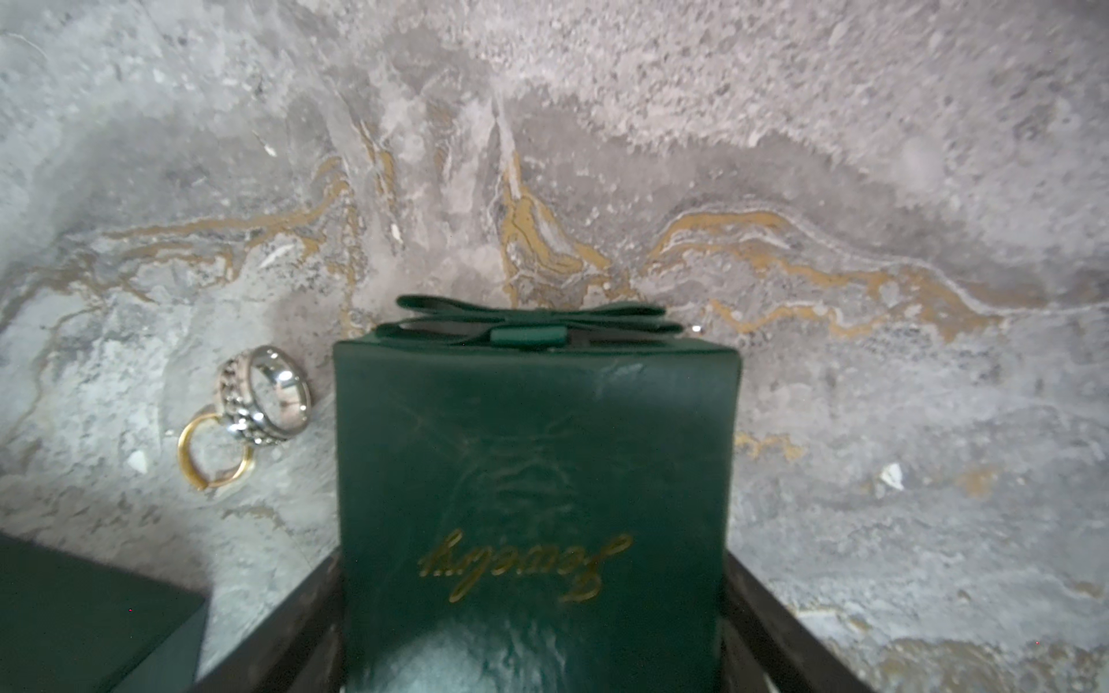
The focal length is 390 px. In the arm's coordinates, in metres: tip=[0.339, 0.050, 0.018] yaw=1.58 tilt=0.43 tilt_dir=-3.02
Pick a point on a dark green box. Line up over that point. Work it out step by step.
Dark green box: pixel (98, 629)
Where the gripper would land: (536, 540)
Gap right in the image ≈ -0.104 m
Gap up in the image ≈ -0.014 m
Image right, in the arm's axes = (cos(yaw), sin(yaw)) = (cos(1.58), sin(1.58)) = (-0.009, 1.000)
Image up, in the arm's axes = (-sin(yaw), cos(yaw)) = (-1.000, -0.009)
Move = gap right * image right + gap up * image up = -0.104 * (-0.009, 1.000) + (-0.014) * (-1.000, -0.009) = (0.015, -0.104) m
Goal = tip + move = (0.339, 0.050) + (0.015, -0.104) = (0.354, -0.054) m
Distance to move = sqrt(0.015^2 + (-0.104)^2) = 0.105 m
Lined up before moving (within 0.02 m)? 0.105 >= 0.02, so no
